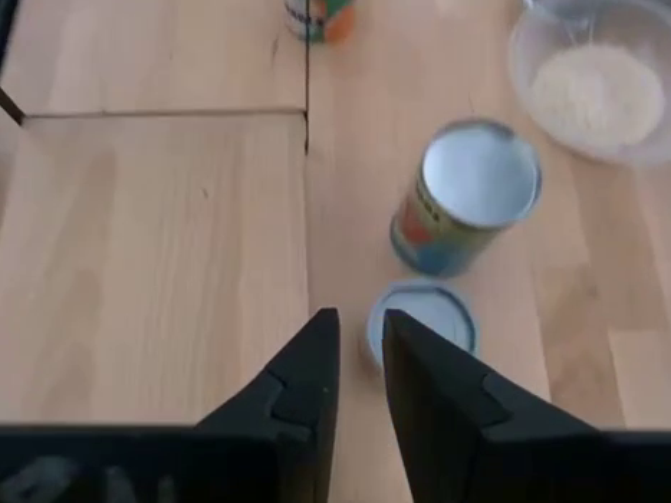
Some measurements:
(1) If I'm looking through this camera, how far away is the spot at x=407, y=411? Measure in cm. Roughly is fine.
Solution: 8 cm from the camera.
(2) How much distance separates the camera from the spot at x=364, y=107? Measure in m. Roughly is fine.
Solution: The camera is 0.39 m from the spot at x=364, y=107.
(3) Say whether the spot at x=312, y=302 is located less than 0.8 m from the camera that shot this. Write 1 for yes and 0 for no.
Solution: 1
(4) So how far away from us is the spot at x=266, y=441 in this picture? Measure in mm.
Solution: Somewhere near 33 mm.
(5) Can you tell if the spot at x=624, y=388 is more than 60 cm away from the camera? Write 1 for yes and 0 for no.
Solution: 0
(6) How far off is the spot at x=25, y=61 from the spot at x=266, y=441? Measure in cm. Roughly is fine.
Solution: ~48 cm
